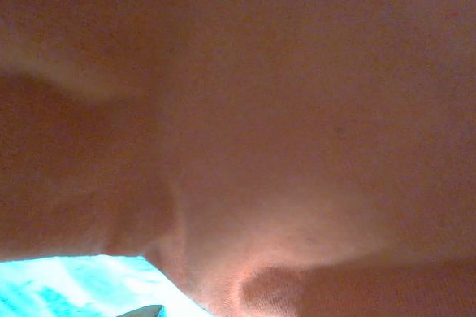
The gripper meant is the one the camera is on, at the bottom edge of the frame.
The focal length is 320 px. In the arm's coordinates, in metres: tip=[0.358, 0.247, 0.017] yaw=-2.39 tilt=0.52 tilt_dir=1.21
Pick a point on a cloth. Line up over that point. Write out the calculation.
Cloth: at (279, 150)
Going straight down, the gripper lands at: (223, 314)
Error right in the image ~ 0.010 m
Error up in the image ~ 0.056 m
Image right, in the arm's axes = (cos(yaw), sin(yaw)) = (cos(-2.39), sin(-2.39)) = (-0.731, -0.683)
Image up, in the arm's axes = (-sin(yaw), cos(yaw)) = (0.683, -0.731)
Move = error right * image right + error up * image up = 0.010 * (-0.731, -0.683) + 0.056 * (0.683, -0.731) = (0.031, -0.048) m
Goal = tip + move = (0.358, 0.247) + (0.031, -0.048) = (0.389, 0.199) m
Distance to move = sqrt(0.031**2 + (-0.048)**2) = 0.057 m
Lined up to begin with (within 0.02 m)? 0.057 >= 0.02, so no
